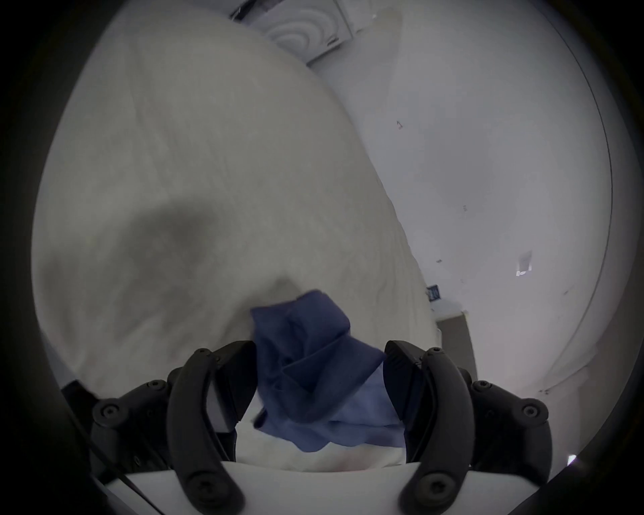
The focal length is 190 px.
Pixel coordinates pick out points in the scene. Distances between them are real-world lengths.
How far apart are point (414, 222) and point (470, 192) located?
44.5cm

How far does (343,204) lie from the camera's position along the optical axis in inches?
13.01

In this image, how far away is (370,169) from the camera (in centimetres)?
76.2

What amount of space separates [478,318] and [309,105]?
82.27 inches

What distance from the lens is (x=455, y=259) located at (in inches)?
47.14

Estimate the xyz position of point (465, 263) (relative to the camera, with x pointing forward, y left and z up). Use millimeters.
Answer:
(1185, -1085, -40)

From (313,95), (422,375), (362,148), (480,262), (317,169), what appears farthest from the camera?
(480,262)

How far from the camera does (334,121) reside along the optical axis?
0.49 metres

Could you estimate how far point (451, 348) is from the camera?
1139mm

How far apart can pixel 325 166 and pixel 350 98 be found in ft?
3.18

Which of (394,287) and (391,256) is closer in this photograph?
(394,287)

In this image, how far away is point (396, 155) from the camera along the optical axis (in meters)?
0.97

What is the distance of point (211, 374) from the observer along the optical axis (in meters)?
0.06

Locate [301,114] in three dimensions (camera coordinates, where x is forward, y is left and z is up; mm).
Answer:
(297, 41, 276)

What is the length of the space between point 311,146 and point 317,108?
0.755 feet

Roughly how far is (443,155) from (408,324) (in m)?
1.01

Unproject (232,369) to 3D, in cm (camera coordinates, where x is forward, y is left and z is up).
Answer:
(7.6, 4.4, -5.5)

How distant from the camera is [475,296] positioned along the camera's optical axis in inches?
50.96

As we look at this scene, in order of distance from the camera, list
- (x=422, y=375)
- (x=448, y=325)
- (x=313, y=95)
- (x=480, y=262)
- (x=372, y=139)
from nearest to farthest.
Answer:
(x=422, y=375)
(x=313, y=95)
(x=372, y=139)
(x=480, y=262)
(x=448, y=325)

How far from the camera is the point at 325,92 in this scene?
23.19 inches

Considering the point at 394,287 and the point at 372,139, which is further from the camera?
the point at 372,139

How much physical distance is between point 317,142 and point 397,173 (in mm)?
910

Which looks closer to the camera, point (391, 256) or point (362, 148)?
point (391, 256)
